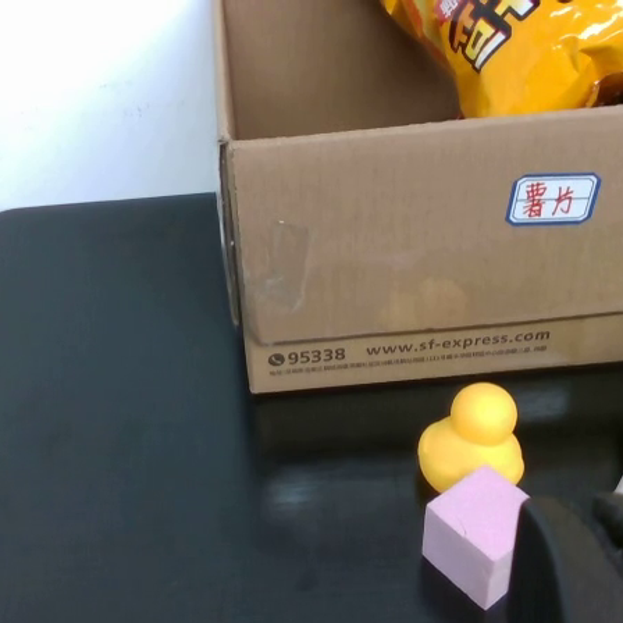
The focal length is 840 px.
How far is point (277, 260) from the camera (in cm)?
38.3
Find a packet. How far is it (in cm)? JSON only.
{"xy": [520, 56], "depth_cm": 37.2}
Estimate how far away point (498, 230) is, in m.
0.38
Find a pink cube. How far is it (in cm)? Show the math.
Position in the image: (470, 522)
Opposite edges: (445, 573), (518, 490)
Apparent size = sqrt((518 - 445)^2 + (573 - 490)^2) = 111 px
True size: about 4.8 cm
Depth = focal length * true size / apparent size = 840 * 4.8 / 111 = 36.3 cm
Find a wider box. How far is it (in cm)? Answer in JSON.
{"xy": [409, 242], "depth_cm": 38.0}
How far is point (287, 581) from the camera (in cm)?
36.8
